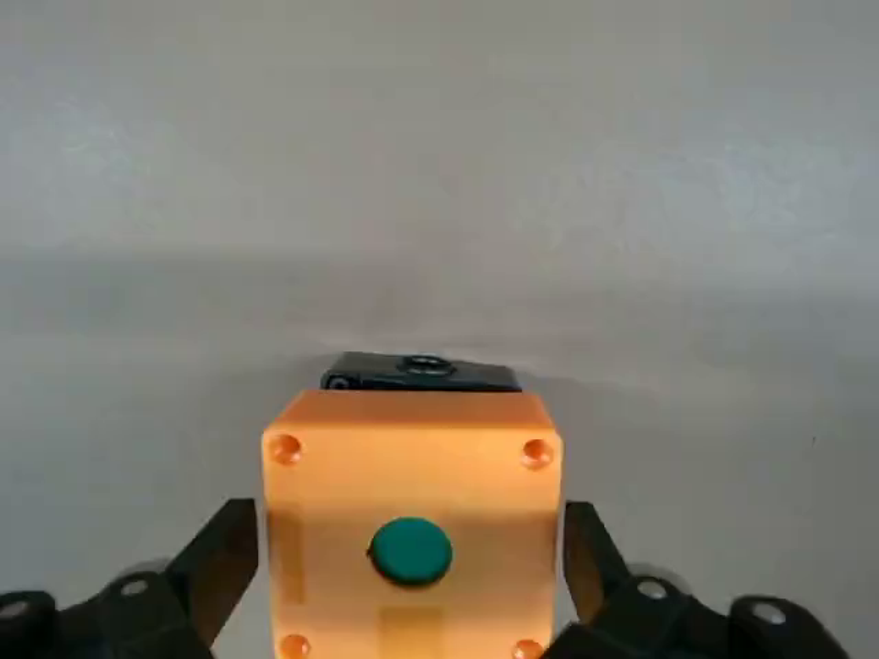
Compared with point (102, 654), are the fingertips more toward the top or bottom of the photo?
Top

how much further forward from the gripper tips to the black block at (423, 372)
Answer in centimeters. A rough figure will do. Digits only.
4

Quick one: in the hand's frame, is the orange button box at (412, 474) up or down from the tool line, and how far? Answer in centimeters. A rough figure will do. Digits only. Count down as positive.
-2

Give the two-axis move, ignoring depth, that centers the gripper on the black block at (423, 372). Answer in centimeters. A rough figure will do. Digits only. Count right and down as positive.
0, -3

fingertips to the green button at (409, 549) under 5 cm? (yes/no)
Yes

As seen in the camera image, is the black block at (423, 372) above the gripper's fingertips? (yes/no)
Yes

